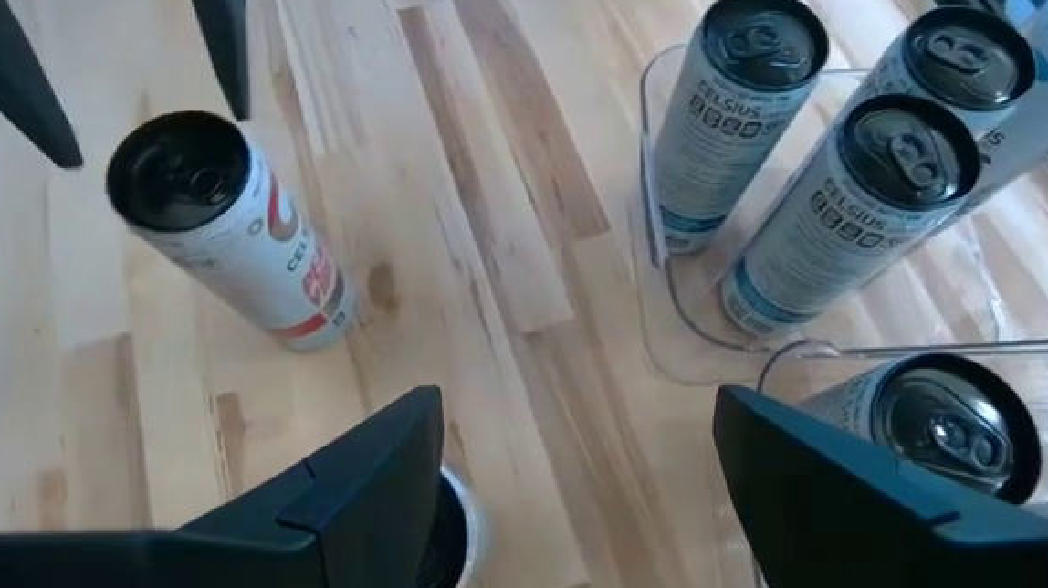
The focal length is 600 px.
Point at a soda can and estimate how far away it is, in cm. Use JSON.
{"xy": [882, 181], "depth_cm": 22.3}
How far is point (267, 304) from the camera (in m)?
0.28
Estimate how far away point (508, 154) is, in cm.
41.3
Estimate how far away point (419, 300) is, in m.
0.38
